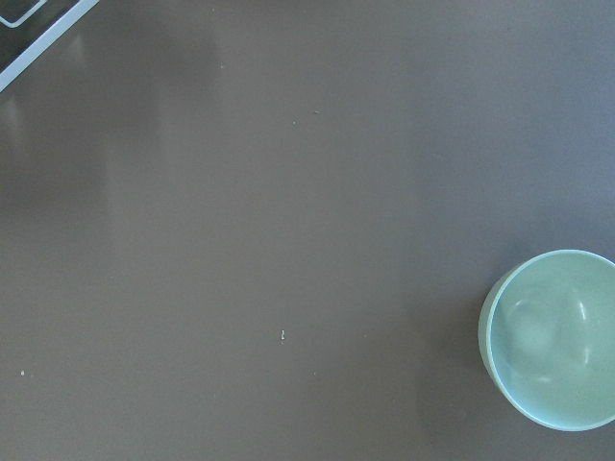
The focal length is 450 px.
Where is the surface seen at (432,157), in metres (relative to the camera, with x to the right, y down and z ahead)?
(0.110, -0.067, 0.395)

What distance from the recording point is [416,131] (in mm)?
395

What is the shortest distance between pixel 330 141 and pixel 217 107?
10.1 centimetres

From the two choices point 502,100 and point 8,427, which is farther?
point 502,100

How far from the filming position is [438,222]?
15.37 inches

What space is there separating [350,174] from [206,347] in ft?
0.620

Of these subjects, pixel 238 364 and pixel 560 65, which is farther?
pixel 560 65

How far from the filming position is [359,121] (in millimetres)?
392

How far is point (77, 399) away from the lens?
1.164 ft

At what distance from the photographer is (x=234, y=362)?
0.367m

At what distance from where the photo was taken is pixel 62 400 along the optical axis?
354 mm

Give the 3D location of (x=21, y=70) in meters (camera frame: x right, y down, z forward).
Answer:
(-0.238, -0.135, 0.370)

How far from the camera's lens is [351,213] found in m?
0.385

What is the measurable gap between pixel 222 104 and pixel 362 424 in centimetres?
29.5

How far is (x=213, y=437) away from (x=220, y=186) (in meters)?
0.205

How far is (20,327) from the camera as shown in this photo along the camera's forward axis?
1.167ft

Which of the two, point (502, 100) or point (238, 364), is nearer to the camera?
point (238, 364)

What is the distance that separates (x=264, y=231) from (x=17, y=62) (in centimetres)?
24.8

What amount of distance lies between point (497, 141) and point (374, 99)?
0.384 ft

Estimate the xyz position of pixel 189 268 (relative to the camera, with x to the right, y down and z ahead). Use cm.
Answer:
(-9.8, 2.9, 37.0)

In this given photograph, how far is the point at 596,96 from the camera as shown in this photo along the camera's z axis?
0.412m
